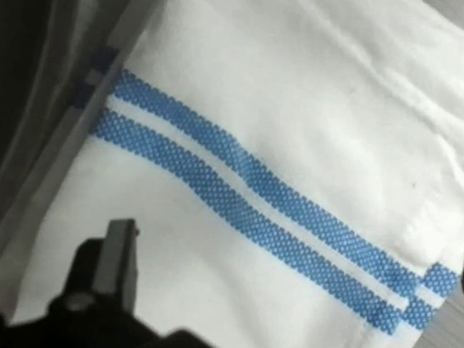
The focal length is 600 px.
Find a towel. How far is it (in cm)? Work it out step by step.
Pixel: (314, 126)
Endpoints: (93, 70), (437, 307)
Size in the image = √((437 − 93)² + (307 − 70)²) = 418 px
Actual size ≈ 15.8 cm
Depth = focal length × actual size ÷ size in the image = 600 × 15.8 ÷ 418 = 22.7 cm
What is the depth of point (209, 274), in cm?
22.1
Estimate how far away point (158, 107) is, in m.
0.206
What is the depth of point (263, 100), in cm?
21.5
